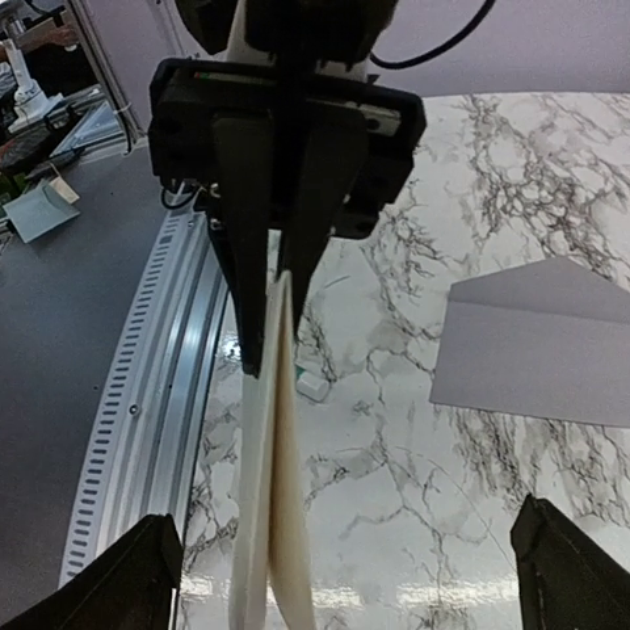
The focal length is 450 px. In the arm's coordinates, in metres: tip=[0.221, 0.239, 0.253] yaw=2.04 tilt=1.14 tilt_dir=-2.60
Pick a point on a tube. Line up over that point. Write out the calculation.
Tube: at (314, 385)
Spot straight below the gripper: (384, 596)
Gap right in the image ≈ -0.054 m
Gap up in the image ≈ 0.185 m
Image right, in the arm's axes = (cos(yaw), sin(yaw)) = (cos(2.04), sin(2.04)) = (-0.452, 0.892)
Image up, in the arm's axes = (-sin(yaw), cos(yaw)) = (-0.892, -0.452)
Move = gap right * image right + gap up * image up = -0.054 * (-0.452, 0.892) + 0.185 * (-0.892, -0.452) = (-0.141, -0.132) m
Target = tip + move = (0.221, 0.239) + (-0.141, -0.132) = (0.080, 0.107) m
Length of the move = sqrt((-0.141)^2 + (-0.132)^2) = 0.193 m
Already lined up (within 0.02 m)? 0.193 >= 0.02, so no
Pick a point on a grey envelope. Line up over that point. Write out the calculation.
Grey envelope: at (547, 348)
Spot straight below the gripper: (384, 596)
Gap right in the image ≈ 0.162 m
Gap up in the image ≈ 0.195 m
Image right, in the arm's axes = (cos(yaw), sin(yaw)) = (cos(2.04), sin(2.04)) = (-0.452, 0.892)
Image up, in the arm's axes = (-sin(yaw), cos(yaw)) = (-0.892, -0.452)
Move = gap right * image right + gap up * image up = 0.162 * (-0.452, 0.892) + 0.195 * (-0.892, -0.452) = (-0.247, 0.056) m
Target = tip + move = (0.221, 0.239) + (-0.247, 0.056) = (-0.026, 0.295) m
Length of the move = sqrt((-0.247)^2 + 0.056^2) = 0.253 m
Already lined up (within 0.02 m)? 0.253 >= 0.02, so no
